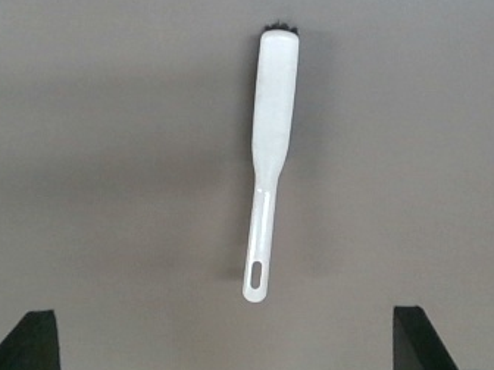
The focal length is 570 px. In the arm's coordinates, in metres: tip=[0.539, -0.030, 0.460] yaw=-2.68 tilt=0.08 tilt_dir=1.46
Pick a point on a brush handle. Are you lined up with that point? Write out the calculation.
Brush handle: at (265, 196)
Where the gripper would land: (267, 92)
Error right in the picture ≈ -0.004 m
Error up in the picture ≈ -0.112 m
Picture right, in the arm's axes = (cos(yaw), sin(yaw)) = (cos(-2.68), sin(-2.68)) = (-0.895, -0.445)
Picture up, in the arm's axes = (-sin(yaw), cos(yaw)) = (0.445, -0.895)
Move = error right · picture right + error up · picture up = -0.004 · (-0.895, -0.445) + (-0.112) · (0.445, -0.895) = (-0.046, 0.102) m
Goal = tip + move = (0.539, -0.030) + (-0.046, 0.102) = (0.493, 0.072) m
Distance to move = √((-0.046)² + 0.102²) = 0.112 m
Lined up (within 0.02 m)? 0.112 ≥ 0.02, so no
